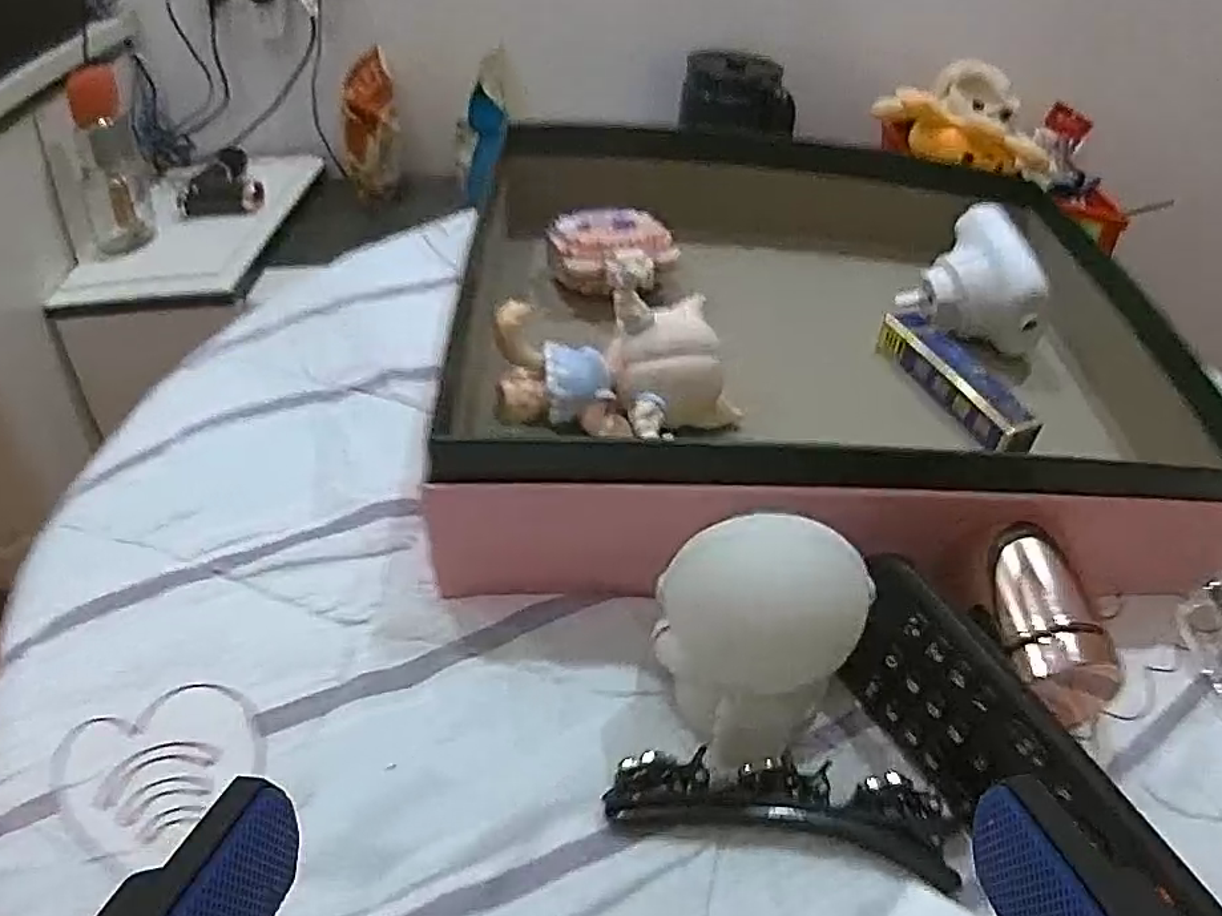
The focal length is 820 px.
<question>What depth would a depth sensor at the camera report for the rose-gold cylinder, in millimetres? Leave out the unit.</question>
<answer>198</answer>
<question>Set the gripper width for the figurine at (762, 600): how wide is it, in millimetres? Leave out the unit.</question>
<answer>45</answer>
